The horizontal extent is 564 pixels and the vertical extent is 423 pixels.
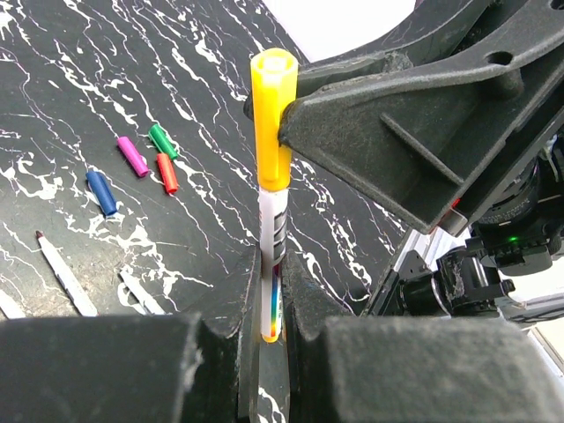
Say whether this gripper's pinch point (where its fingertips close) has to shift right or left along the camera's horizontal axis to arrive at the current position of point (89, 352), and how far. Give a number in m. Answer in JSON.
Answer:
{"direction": "left", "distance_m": 0.016}

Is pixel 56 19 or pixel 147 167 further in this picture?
pixel 56 19

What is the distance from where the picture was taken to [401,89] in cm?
10.5

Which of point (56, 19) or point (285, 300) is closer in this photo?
point (285, 300)

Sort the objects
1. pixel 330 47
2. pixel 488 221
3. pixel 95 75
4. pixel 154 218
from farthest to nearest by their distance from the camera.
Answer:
pixel 330 47, pixel 95 75, pixel 154 218, pixel 488 221

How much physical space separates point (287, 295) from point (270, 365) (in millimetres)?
275

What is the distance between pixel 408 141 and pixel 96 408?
0.114 metres

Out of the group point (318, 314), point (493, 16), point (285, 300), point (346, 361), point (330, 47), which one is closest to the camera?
point (346, 361)

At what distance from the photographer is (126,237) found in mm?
311

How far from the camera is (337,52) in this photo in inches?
26.58

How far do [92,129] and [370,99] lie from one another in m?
0.316

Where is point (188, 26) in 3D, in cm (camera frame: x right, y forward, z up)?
(-12.5, 49.0, 26.7)

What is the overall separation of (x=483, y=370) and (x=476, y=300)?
17.13 inches

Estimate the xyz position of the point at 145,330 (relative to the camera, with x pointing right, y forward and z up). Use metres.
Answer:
(-0.013, 0.034, -0.012)

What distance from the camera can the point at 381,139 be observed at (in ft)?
0.378

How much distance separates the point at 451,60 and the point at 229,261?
0.951 feet

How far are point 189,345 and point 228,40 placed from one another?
22.56 inches

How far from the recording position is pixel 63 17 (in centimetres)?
37.2

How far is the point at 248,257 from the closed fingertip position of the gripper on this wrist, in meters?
0.019

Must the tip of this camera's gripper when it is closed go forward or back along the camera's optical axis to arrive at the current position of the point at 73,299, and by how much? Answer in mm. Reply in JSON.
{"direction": "forward", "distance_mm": 111}

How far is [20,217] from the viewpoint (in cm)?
26.8

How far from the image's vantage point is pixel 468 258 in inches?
16.35

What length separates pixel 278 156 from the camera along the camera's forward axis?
4.08 inches

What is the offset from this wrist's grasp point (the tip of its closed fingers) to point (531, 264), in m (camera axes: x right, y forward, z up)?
(0.182, 0.091, -0.017)

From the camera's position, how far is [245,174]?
17.00 inches

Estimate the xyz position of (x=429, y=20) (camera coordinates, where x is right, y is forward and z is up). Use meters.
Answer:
(0.062, 0.138, 0.078)

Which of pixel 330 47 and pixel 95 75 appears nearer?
pixel 95 75
